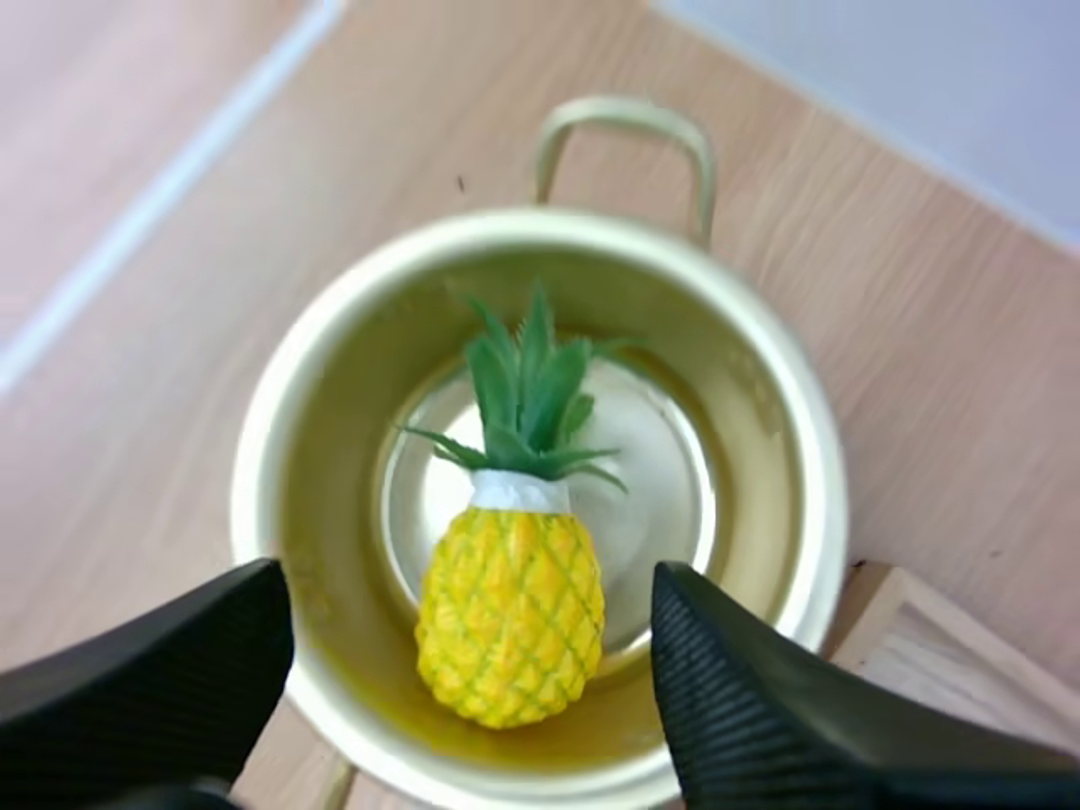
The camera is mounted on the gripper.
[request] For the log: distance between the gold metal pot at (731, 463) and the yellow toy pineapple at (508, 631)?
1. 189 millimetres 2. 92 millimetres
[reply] 2.
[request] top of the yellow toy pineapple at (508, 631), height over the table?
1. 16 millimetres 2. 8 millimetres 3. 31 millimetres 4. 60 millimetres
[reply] 4.
